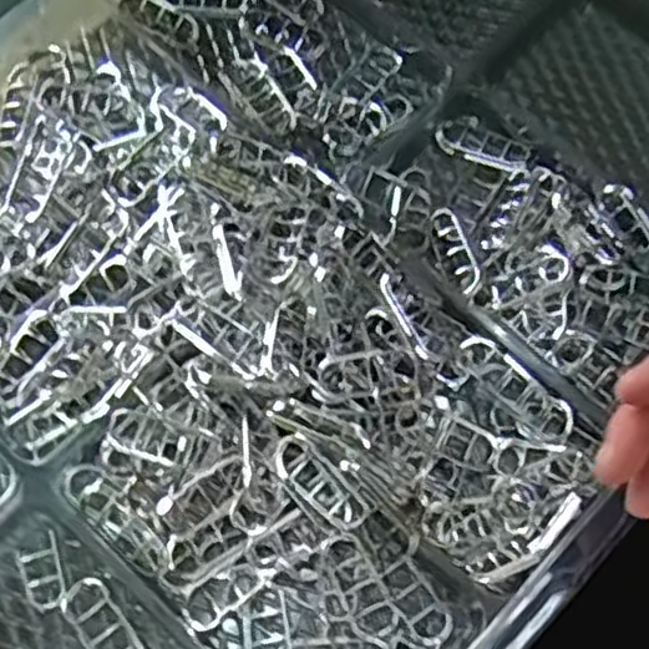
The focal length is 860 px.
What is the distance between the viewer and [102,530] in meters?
0.40

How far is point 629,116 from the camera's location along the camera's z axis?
0.49 metres

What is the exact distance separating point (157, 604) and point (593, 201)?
0.989 feet

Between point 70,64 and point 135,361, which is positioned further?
point 70,64

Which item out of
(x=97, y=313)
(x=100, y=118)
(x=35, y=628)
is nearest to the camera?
(x=35, y=628)

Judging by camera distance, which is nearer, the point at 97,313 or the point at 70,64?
the point at 97,313

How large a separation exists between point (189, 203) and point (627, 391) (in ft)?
0.78

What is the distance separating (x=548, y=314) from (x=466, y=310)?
0.132 feet

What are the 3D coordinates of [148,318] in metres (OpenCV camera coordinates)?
(-0.087, -0.002, 0.425)

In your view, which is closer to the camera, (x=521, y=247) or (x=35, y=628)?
(x=35, y=628)

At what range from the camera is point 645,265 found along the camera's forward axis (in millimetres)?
454

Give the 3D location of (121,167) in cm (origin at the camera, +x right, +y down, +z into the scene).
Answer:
(-10.7, -8.1, 46.1)

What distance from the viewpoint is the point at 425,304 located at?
1.422 feet

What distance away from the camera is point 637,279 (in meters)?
0.44

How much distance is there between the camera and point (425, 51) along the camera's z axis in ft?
1.65

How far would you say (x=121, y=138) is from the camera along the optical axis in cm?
47.3

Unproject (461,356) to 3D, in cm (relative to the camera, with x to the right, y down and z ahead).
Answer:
(6.9, 1.7, 43.0)

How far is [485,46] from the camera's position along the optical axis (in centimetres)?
51.1

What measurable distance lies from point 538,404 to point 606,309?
67mm

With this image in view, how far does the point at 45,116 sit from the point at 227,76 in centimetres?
10.2

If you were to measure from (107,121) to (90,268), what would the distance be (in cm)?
9.6

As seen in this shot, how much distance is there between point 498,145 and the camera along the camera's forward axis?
47.8 centimetres

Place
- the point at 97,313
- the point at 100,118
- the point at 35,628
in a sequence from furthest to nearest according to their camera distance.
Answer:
1. the point at 100,118
2. the point at 97,313
3. the point at 35,628
